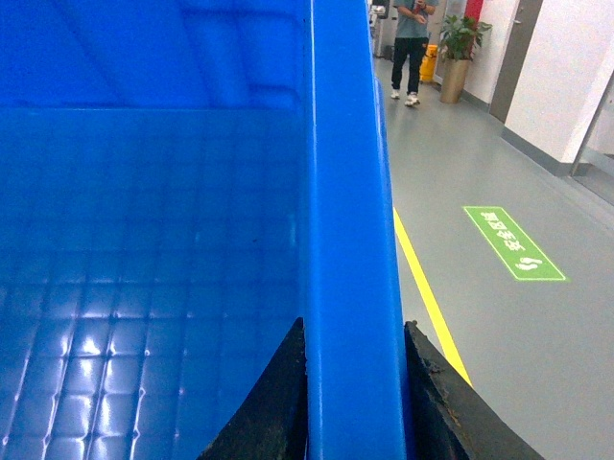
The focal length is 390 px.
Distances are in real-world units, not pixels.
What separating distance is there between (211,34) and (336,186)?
0.180m

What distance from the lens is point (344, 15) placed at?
0.102m

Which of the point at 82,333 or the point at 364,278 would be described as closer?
the point at 364,278

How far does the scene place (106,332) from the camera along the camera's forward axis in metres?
0.225

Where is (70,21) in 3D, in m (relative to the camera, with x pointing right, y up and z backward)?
(-0.131, 0.117, -0.207)

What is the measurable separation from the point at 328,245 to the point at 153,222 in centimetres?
20.3

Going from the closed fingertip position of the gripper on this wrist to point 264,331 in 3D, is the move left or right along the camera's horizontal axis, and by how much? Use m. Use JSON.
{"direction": "left", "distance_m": 0.037}

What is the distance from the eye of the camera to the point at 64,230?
24.8 cm

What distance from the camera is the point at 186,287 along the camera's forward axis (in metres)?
0.234

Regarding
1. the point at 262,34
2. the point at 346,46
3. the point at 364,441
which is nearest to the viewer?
the point at 364,441

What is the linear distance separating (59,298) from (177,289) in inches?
2.81

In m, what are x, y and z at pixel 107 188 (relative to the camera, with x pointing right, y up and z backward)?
(-0.139, 0.033, -0.258)

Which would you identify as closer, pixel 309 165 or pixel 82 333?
pixel 309 165

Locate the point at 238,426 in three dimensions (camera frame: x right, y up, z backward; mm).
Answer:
(-13, -32, -64)

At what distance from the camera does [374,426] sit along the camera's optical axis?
0.065 m

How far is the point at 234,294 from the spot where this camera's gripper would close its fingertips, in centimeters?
14.2

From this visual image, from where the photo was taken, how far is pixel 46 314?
0.228 metres

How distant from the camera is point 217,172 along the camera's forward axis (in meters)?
0.262

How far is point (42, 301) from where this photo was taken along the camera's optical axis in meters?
0.231

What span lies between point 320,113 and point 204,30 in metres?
0.163

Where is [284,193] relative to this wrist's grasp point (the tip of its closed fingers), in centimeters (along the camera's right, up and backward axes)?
(-2.9, 5.3, -15.5)

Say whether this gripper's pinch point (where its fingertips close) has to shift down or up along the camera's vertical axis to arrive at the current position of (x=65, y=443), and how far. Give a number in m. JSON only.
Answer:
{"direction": "down", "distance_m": 0.085}

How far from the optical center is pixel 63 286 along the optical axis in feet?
0.772

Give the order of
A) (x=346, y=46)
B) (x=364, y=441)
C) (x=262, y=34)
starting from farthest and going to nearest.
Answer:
(x=262, y=34), (x=346, y=46), (x=364, y=441)

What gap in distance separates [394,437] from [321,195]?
0.157 ft

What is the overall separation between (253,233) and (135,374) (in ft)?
0.345

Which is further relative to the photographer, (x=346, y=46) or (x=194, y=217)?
(x=194, y=217)
